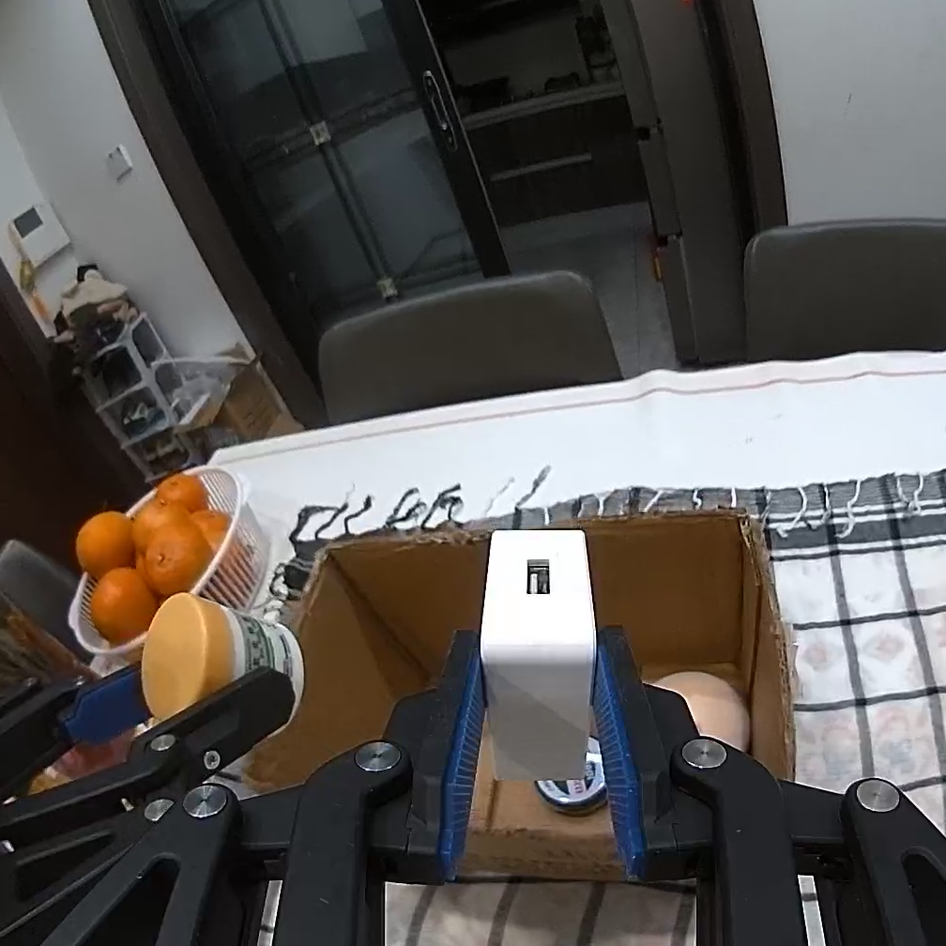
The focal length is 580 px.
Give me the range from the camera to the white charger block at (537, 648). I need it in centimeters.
~10.4 cm

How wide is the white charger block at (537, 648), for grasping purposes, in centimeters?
~2.2 cm

